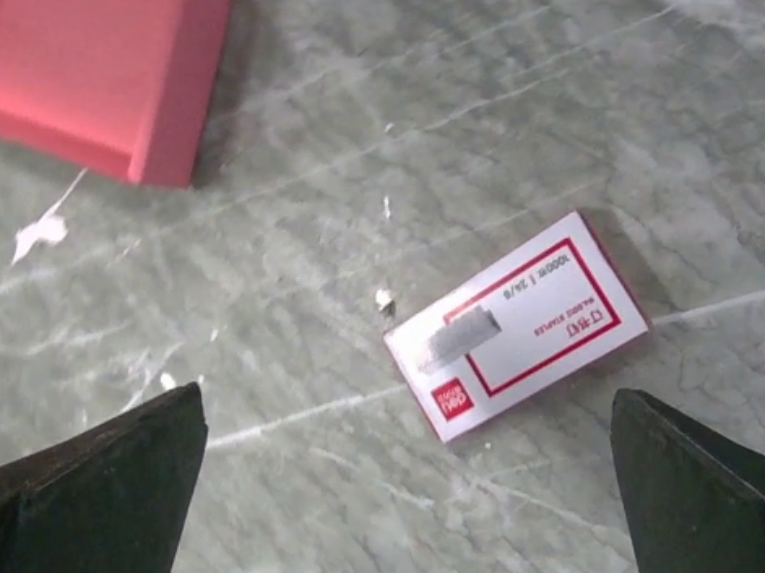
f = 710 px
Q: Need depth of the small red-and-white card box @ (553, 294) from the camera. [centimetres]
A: It's about 19.1 cm away.
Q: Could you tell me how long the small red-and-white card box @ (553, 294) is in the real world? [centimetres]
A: About 6.7 cm, I think.
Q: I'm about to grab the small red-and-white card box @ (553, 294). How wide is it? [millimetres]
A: Roughly 36 mm.
